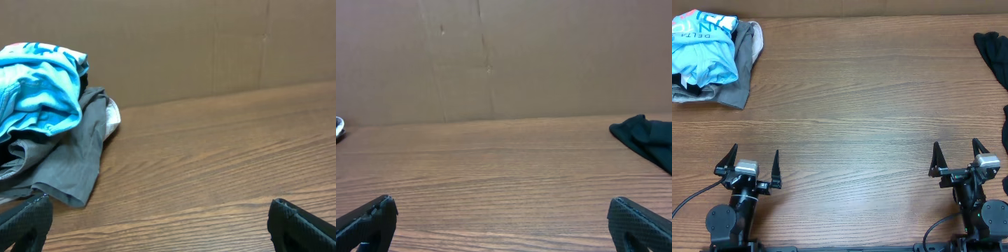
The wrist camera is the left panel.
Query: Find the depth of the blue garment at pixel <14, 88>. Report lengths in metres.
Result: About 0.256 metres.
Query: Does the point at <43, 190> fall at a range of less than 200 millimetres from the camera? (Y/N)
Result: N.
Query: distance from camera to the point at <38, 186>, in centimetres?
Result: Maybe 28.8 centimetres.
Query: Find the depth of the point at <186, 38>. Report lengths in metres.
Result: The camera is 0.565 metres from the point at <186, 38>.
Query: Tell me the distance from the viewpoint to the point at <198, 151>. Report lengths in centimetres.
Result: Close to 42.0 centimetres.
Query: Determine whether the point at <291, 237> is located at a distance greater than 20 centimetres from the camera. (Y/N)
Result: N.
